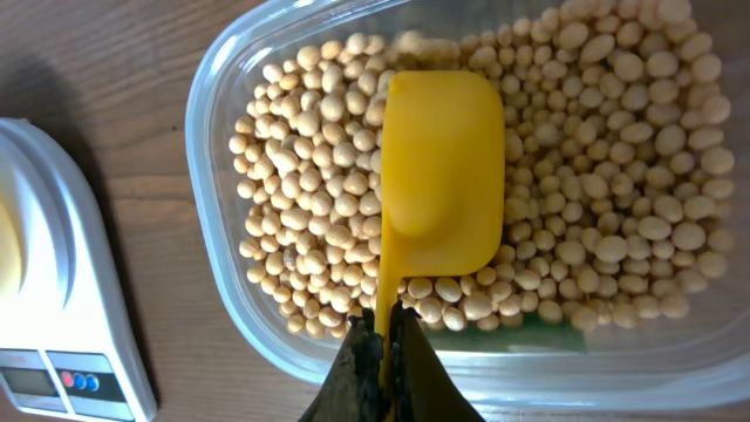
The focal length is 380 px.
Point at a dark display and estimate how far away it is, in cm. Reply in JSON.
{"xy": [29, 381], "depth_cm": 28.8}
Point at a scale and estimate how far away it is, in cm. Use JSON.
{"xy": [74, 379], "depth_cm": 26.6}
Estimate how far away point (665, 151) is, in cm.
10.1
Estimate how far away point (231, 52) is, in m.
0.115
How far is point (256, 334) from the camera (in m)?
0.127
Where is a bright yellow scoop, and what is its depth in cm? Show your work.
Pixel: (443, 135)
Opposite edges: (382, 203), (501, 208)
Apparent size = sqrt((501 - 382)^2 + (208 - 203)^2) = 119 px
Physical size: about 3.2 cm
Distance from the camera = focal length * physical size / apparent size = 380 * 3.2 / 119 = 10.2 cm
